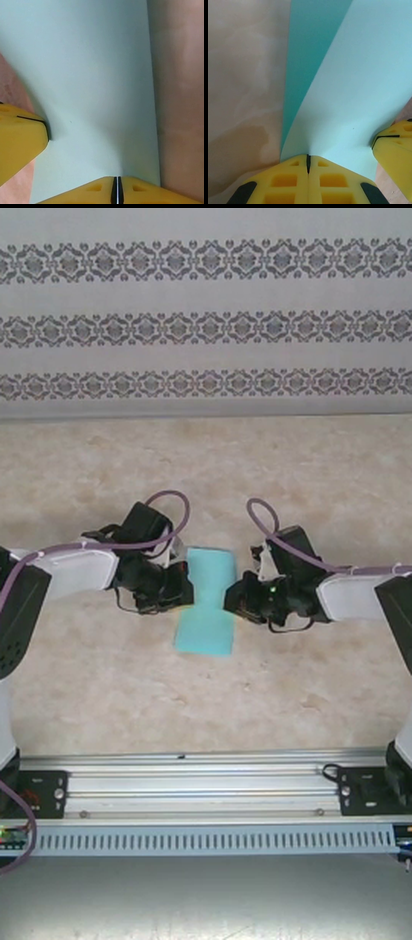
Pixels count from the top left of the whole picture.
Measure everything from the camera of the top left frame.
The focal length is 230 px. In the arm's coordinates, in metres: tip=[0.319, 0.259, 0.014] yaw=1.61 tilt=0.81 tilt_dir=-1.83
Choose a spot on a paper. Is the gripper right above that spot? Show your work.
Paper: at (81, 47)
Where the gripper would land: (125, 182)
Error right in the image ≈ -0.022 m
Error up in the image ≈ 0.056 m
Image right, in the arm's axes = (cos(yaw), sin(yaw)) = (cos(1.61), sin(1.61)) = (-0.039, 0.999)
Image up, in the arm's axes = (-sin(yaw), cos(yaw)) = (-0.999, -0.039)
Move = error right * image right + error up * image up = -0.022 * (-0.039, 0.999) + 0.056 * (-0.999, -0.039) = (-0.055, -0.024) m
Target = tip + move = (0.319, 0.259) + (-0.055, -0.024) = (0.264, 0.235) m
Distance to move = sqrt((-0.055)^2 + (-0.024)^2) = 0.060 m
Lined up (within 0.02 m)? 0.060 >= 0.02, so no
